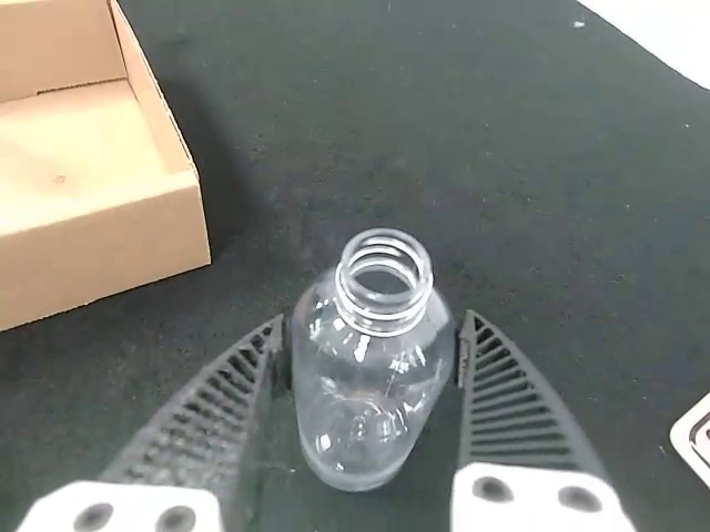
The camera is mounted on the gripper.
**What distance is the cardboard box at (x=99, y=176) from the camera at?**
Roughly 9.6 in.

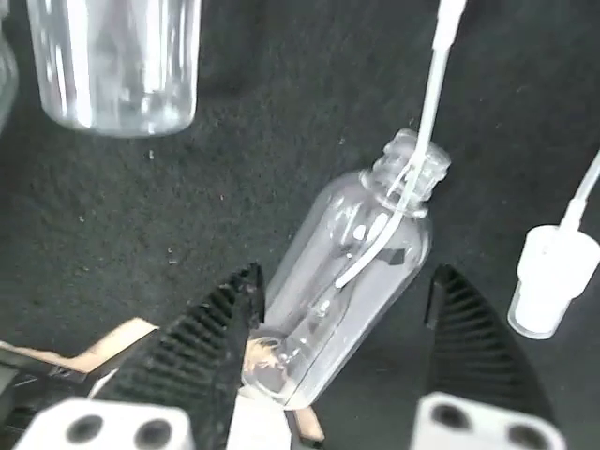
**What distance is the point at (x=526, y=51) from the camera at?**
Roughly 5.0 in.

